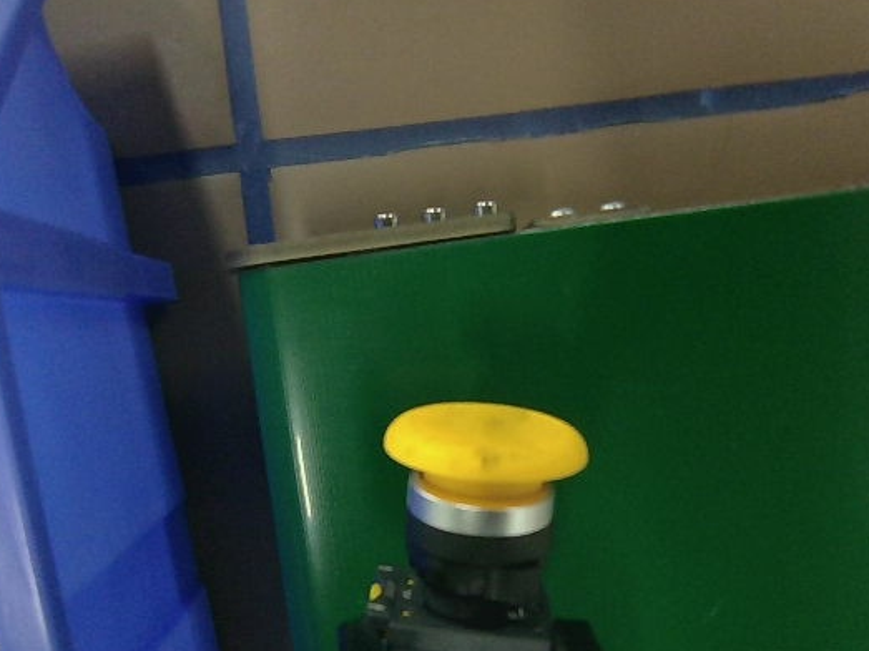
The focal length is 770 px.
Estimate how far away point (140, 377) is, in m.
0.254
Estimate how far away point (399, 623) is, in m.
0.148
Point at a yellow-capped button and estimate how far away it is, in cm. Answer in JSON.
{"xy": [490, 455], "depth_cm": 15.2}
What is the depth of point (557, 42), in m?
0.278
